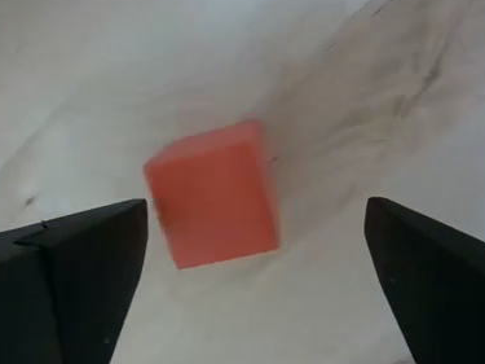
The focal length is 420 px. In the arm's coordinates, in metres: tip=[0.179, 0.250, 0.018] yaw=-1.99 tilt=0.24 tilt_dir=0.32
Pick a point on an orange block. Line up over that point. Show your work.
Orange block: pixel (207, 178)
Where the gripper would land: (257, 218)
Error right in the image ≈ -0.012 m
Error up in the image ≈ 0.011 m
Image right, in the arm's axes = (cos(yaw), sin(yaw)) = (cos(-1.99), sin(-1.99)) = (-0.407, -0.913)
Image up, in the arm's axes = (-sin(yaw), cos(yaw)) = (0.913, -0.407)
Move = error right × image right + error up × image up = -0.012 × (-0.407, -0.913) + 0.011 × (0.913, -0.407) = (0.015, 0.006) m
New position = tip + move = (0.179, 0.250) + (0.015, 0.006) = (0.194, 0.256) m
Length of the move = √(0.015² + 0.006²) = 0.016 m
Lined up to begin with (within 0.02 m)? 0.016 < 0.02, so yes
